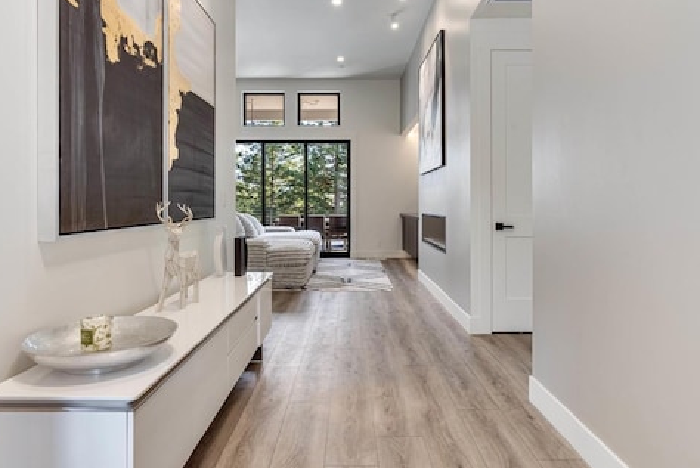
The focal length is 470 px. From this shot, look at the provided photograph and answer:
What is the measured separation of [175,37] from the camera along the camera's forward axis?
89.8 inches

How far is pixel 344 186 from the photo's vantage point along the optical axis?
8.66 meters

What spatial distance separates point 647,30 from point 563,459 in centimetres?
157

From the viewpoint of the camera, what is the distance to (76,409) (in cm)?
109

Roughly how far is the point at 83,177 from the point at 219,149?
1.73 meters

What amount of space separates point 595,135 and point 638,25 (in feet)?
1.33

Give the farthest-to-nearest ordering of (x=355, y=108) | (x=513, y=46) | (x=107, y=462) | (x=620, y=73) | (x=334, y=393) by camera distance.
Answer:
(x=355, y=108), (x=513, y=46), (x=334, y=393), (x=620, y=73), (x=107, y=462)

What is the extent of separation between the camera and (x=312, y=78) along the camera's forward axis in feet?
27.7

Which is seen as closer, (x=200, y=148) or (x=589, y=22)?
(x=589, y=22)

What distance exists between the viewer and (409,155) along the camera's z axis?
859cm

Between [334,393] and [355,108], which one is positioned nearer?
[334,393]

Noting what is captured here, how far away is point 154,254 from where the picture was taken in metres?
2.11

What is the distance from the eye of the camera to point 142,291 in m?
2.01

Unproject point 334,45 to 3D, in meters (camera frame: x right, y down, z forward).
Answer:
(-0.23, -2.74, 6.64)

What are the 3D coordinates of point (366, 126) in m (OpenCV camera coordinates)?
(0.30, -2.00, 8.55)

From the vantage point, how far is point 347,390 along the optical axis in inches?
99.1

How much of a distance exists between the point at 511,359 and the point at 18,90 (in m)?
2.94

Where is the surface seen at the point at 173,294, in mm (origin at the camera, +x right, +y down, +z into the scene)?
(-878, 298, 2292)

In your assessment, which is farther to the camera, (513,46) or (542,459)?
(513,46)

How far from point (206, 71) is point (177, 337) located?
1.83 m

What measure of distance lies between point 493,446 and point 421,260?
416cm

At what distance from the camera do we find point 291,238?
588 centimetres

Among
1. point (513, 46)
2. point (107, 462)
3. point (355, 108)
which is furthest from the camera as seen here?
point (355, 108)
